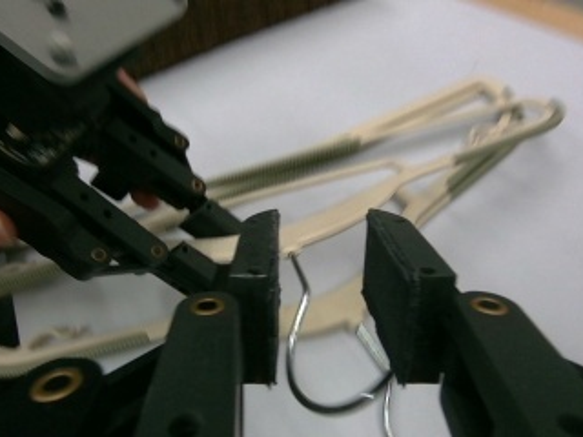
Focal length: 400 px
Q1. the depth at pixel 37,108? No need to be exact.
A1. It's about 130mm away.

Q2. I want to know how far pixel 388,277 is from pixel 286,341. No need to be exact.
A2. That's roughly 132mm.

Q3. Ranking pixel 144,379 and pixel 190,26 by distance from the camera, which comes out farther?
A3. Pixel 190,26 is deeper.

